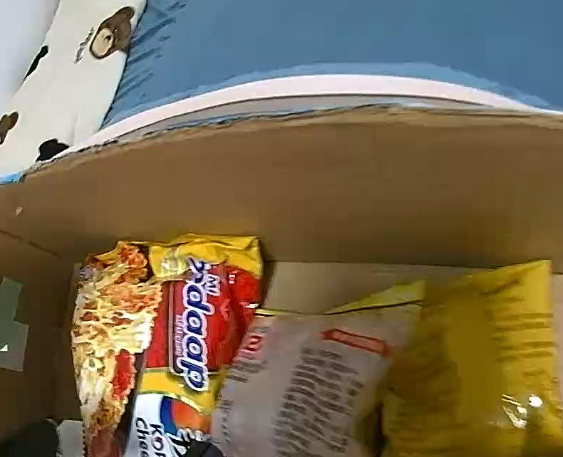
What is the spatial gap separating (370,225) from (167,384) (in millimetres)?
115

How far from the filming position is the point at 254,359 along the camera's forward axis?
181 mm

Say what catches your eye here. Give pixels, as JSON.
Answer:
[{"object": "clear-fronted yellow packet", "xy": [307, 412]}]

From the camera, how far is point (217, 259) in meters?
0.207

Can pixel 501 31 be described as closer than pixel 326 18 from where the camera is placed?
Yes

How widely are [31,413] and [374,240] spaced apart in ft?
0.810

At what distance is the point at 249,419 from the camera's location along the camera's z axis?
16.3 centimetres

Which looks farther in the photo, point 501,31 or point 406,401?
point 501,31

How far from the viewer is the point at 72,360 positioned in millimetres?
267

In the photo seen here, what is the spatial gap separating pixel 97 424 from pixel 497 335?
0.197 metres

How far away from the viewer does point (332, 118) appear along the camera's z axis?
0.388ft

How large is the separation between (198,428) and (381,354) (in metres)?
0.089

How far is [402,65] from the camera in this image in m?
0.584

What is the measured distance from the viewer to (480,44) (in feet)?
1.786

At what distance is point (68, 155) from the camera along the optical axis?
0.164 meters

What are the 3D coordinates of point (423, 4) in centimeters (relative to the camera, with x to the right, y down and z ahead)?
(19.8, -37.2, 61.5)

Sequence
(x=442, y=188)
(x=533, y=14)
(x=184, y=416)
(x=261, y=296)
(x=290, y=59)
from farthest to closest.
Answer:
(x=290, y=59) → (x=533, y=14) → (x=261, y=296) → (x=184, y=416) → (x=442, y=188)

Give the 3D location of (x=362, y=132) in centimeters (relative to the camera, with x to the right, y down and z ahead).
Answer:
(2.1, -2.7, 11.9)
